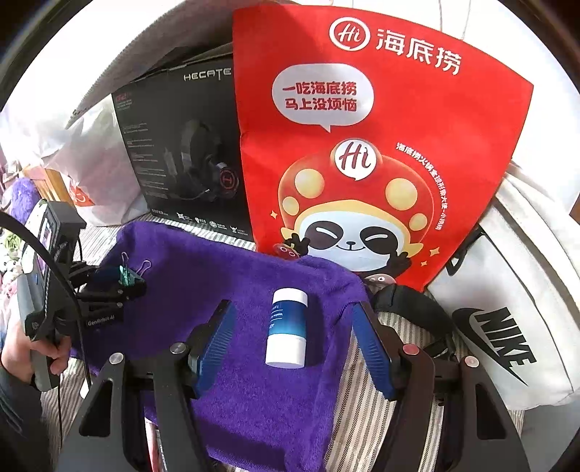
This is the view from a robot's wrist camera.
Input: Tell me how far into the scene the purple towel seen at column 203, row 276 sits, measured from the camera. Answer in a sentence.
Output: I'd estimate 10.2 inches.
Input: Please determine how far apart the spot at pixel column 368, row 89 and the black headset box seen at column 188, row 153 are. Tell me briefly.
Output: Approximately 7.8 inches.
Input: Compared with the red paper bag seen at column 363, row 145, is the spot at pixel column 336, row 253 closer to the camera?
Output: no
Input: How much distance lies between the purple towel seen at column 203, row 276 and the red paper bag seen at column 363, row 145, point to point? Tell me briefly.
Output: Close to 8.9 inches.
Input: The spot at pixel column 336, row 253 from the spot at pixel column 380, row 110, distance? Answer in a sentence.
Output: It comes to 5.8 inches.
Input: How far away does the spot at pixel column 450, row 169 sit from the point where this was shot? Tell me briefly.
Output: Depth: 5.3 inches.
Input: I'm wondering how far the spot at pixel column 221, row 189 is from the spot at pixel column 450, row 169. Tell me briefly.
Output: Around 9.3 inches, point to point.
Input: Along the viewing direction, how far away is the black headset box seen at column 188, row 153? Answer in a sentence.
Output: The black headset box seen at column 188, row 153 sits about 8.6 inches away.
